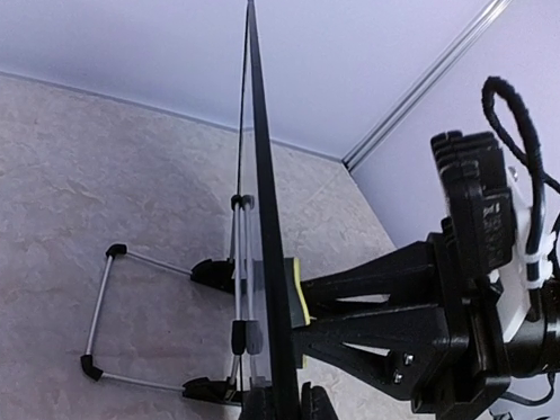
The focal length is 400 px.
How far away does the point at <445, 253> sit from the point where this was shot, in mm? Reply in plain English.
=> Roughly 186 mm from the viewpoint.
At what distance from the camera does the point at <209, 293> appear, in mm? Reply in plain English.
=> 457 mm, roughly.
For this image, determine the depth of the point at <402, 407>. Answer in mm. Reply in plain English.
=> 517 mm or so.
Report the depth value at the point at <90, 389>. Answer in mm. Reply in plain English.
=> Somewhere near 295 mm.
